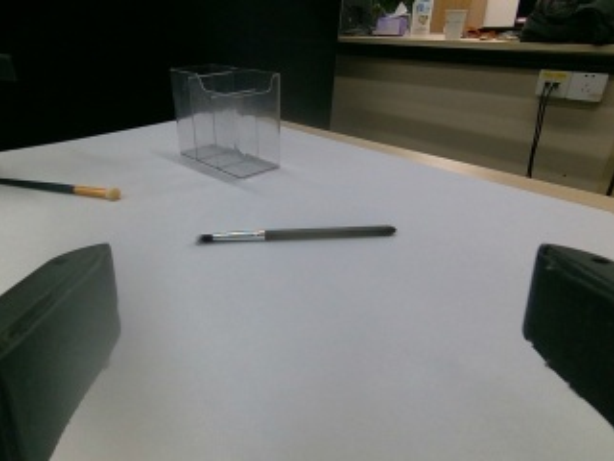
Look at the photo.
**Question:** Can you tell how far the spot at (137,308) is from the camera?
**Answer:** 24.4 centimetres

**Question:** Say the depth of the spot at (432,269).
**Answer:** 28.6 centimetres

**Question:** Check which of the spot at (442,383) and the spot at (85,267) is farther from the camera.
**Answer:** the spot at (442,383)

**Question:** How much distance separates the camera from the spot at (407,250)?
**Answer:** 30.8 centimetres

